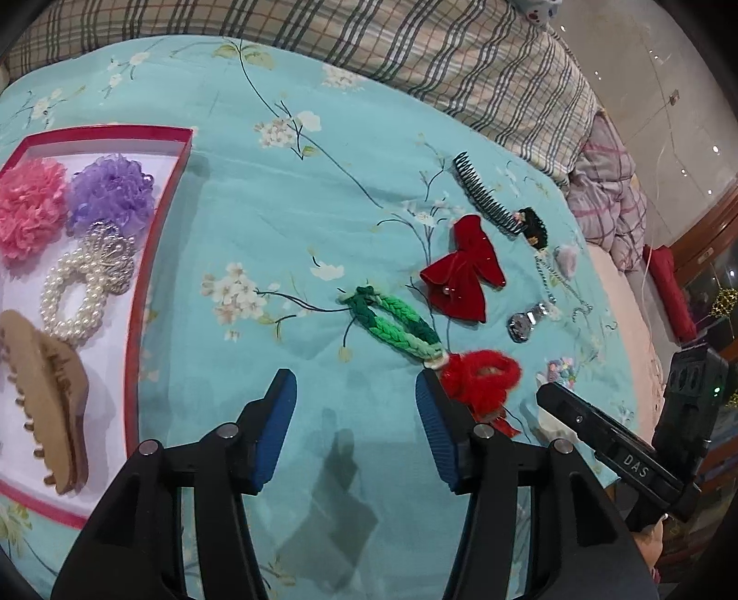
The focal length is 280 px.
Q1. Which is closer: the spot at (520, 123), the spot at (292, 231)?
[1] the spot at (292, 231)
[2] the spot at (520, 123)
A1. 1

Q2. Could you check which is nearer to the camera, the spot at (336, 309) or the spot at (533, 170)?
[1] the spot at (533, 170)
[2] the spot at (336, 309)
A2. 2

Q3. How much extra depth does the spot at (360, 327) have over the spot at (348, 481)?
[1] 0.06 metres
[2] 0.04 metres
[3] 0.09 metres
[4] 0.15 metres
A3. 1

